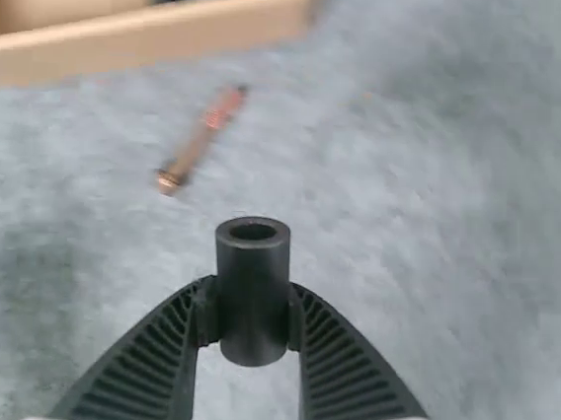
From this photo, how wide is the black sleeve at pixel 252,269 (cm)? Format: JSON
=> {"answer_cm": 2.0}
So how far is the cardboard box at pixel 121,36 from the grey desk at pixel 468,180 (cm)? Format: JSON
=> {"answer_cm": 20.2}
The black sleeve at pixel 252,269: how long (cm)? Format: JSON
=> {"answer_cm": 4.2}
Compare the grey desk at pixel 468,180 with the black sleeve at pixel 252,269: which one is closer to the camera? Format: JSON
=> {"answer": "black sleeve"}
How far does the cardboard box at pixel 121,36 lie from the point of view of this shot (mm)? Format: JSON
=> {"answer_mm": 211}
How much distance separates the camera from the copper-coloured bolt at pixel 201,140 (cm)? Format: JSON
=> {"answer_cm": 26.7}
